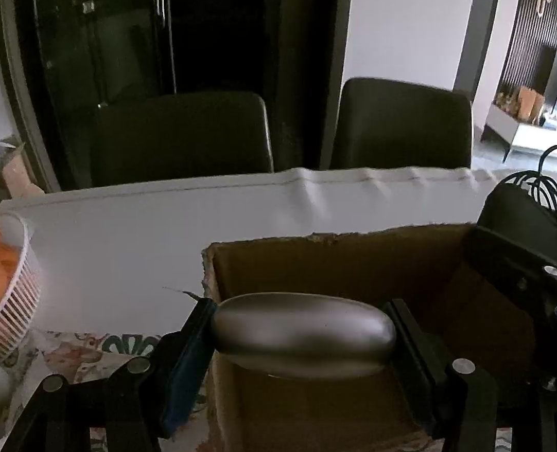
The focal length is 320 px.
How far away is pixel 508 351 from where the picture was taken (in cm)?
19.3

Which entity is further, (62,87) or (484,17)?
(484,17)

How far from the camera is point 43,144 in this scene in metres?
1.267

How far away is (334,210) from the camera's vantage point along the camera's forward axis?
0.479 m

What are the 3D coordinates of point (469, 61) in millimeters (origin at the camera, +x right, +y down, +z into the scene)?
(1801, -1592, 2331)

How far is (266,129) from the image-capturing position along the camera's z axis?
56.8 centimetres

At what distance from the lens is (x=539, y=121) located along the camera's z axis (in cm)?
189.6

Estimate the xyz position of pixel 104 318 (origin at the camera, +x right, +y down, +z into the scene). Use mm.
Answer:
(-211, 110, 328)

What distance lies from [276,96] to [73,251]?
50.65 inches

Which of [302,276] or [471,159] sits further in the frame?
[471,159]

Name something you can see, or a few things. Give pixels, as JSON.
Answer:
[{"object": "black power adapter", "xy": [523, 217]}, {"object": "open brown cardboard box", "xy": [355, 389]}]

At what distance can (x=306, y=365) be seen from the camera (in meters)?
0.087

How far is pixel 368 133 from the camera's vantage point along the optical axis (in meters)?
0.703

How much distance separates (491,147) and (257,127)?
8.537ft

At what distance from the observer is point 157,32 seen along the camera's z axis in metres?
1.069

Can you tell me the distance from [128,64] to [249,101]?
3.252ft

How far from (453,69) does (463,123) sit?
2.643 ft

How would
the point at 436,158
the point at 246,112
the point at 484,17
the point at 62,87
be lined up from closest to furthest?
the point at 246,112, the point at 436,158, the point at 62,87, the point at 484,17
